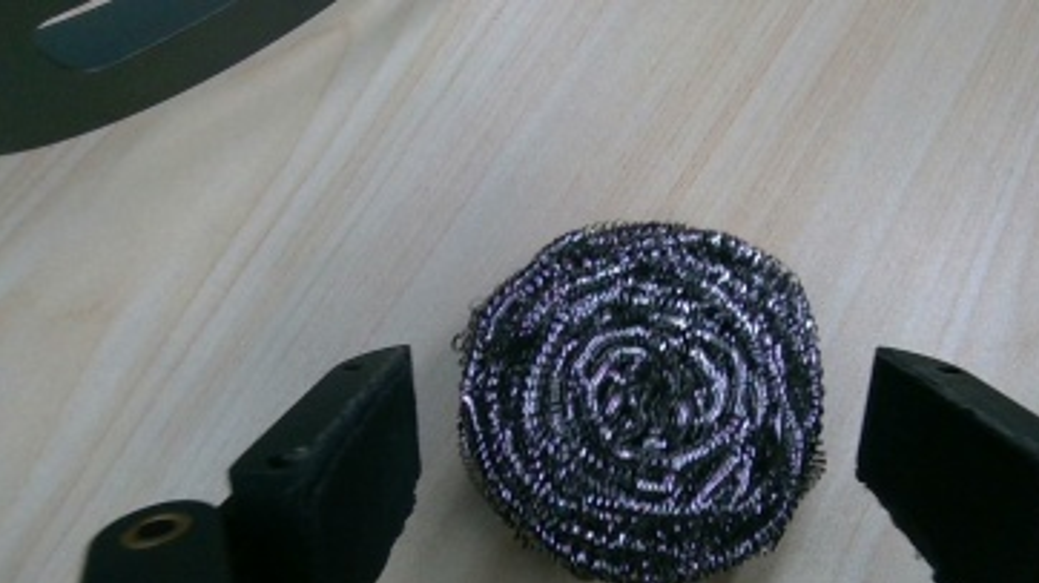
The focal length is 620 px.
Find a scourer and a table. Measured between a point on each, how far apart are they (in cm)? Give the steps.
Scourer: pixel (638, 400), depth: about 8.8 cm
Table: pixel (983, 173), depth: about 14.2 cm
Difference in the image plane: about 9.7 cm
Depth difference = 14.2 - 8.8 = 5.4 cm
Straight-line distance = sqrt(difference in the image plane^2 + depth difference^2) = sqrt(9.7^2 + 5.4^2) = 11.1 cm
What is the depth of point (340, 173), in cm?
13.6
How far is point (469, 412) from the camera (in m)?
0.093
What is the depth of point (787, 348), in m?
0.091
